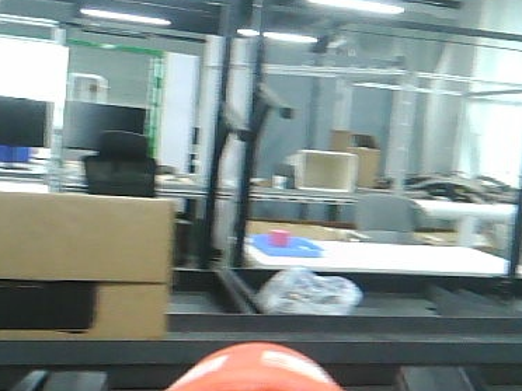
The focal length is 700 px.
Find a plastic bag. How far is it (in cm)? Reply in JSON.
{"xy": [295, 290], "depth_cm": 186.0}
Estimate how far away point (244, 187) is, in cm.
186.4
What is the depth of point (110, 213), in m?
1.003
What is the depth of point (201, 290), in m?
1.944
